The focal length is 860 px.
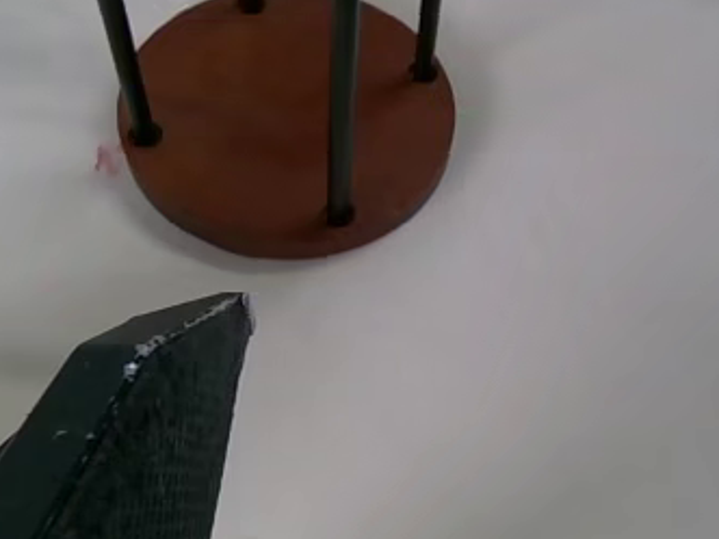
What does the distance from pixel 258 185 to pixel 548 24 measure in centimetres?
12.3

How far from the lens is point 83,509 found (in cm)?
6.6

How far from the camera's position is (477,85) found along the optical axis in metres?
0.280

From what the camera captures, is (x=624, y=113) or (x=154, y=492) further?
(x=624, y=113)

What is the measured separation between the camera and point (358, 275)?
245 millimetres

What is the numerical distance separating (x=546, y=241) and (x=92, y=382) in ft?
0.637

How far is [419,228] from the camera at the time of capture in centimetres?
25.3

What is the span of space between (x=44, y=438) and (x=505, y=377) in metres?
0.173

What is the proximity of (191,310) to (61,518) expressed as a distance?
0.110 feet

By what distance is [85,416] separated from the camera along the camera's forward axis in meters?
0.071

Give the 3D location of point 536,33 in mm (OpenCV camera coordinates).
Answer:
(62, -83, 293)

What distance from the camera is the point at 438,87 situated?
26.9 cm

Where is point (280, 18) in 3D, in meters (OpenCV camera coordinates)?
(-0.025, -0.081, 0.278)

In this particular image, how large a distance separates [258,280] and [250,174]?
31 mm

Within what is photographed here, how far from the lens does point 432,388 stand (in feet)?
0.748

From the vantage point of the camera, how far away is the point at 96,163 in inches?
10.22

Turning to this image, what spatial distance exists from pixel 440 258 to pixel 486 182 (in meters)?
0.031

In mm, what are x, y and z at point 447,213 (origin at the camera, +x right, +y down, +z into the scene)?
(27, -17, 256)

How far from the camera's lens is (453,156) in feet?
0.874
